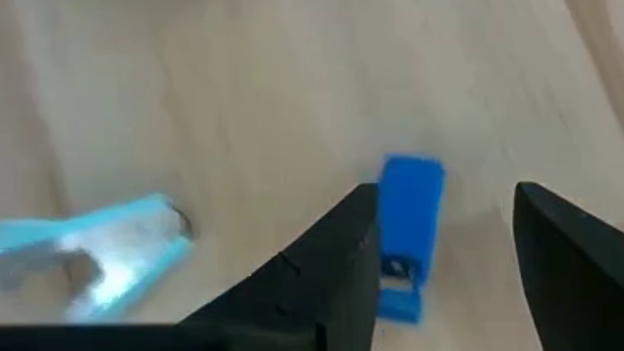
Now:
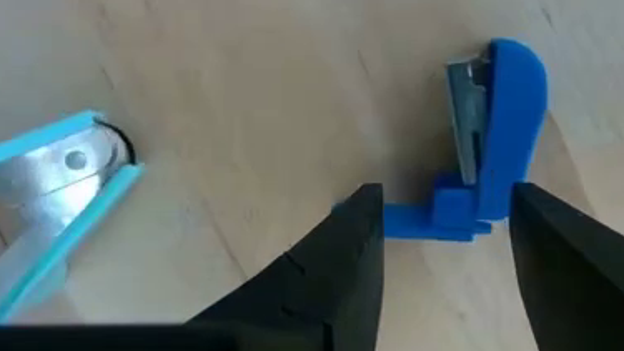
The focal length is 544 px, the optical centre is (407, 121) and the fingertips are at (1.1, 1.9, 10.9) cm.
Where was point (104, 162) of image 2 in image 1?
[166, 233]
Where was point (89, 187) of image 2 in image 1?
[151, 251]
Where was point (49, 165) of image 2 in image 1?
[125, 231]
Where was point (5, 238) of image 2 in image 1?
[75, 288]
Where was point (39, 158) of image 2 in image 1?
[119, 225]
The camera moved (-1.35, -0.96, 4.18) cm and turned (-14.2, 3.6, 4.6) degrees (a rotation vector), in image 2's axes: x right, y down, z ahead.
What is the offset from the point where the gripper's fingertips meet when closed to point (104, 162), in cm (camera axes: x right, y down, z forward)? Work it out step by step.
Match in image 1: (166, 233)
Lens distortion: small
With the camera's turn undone = (166, 233) rotated by (14.2, -3.6, -4.6) degrees = (135, 118)
Parallax in y = 118 - 162 = -44 px
Pixels from centre = 118 - 121 = -3 px
Depth = (focal length · move down - pixels from centre · move ahead) / parallax = (544 · (-0.96) - (-3) · 4.18) / (-44) = (-522.24 - (-12.54)) / (-44) = -509.7 / (-44) = 11.6 cm
Right of the camera = (x - centre x) · depth / focal length = (104 - 407) · 11.6 / 544 = -6.5 cm
Down from the camera = (y - centre y) · depth / focal length = (162 - 121) · 11.6 / 544 = 0.9 cm
Offset = (right, down, depth) - fingertips = (-6.5, 0.9, 11.6) - (1.1, 1.9, 10.9) = (-7.6, -1.0, 0.7) cm
If I closed now, would that point be between the fingertips? no
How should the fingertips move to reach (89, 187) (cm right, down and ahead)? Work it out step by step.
Match in image 1: (151, 251)
Lens distortion: small
With the camera's turn undone = (151, 251) rotated by (14.2, -3.6, -4.6) degrees = (123, 137)
Parallax in y = 137 - 187 = -50 px
Pixels from centre = 137 - 121 = 16 px
Depth = (focal length · move down - pixels from centre · move ahead) / parallax = (544 · (-0.96) - 16 · 4.18) / (-50) = (-522.24 - 66.88) / (-50) = -589.12 / (-50) = 11.8 cm
Right of the camera = (x - centre x) · depth / focal length = (89 - 407) · 11.8 / 544 = -6.9 cm
Down from the camera = (y - centre y) · depth / focal length = (187 - 121) · 11.8 / 544 = 1.4 cm
Offset = (right, down, depth) - fingertips = (-6.9, 1.4, 11.8) - (1.1, 1.9, 10.9) = (-8.0, -0.5, 0.9) cm
If I closed now, would that point be between the fingertips? no
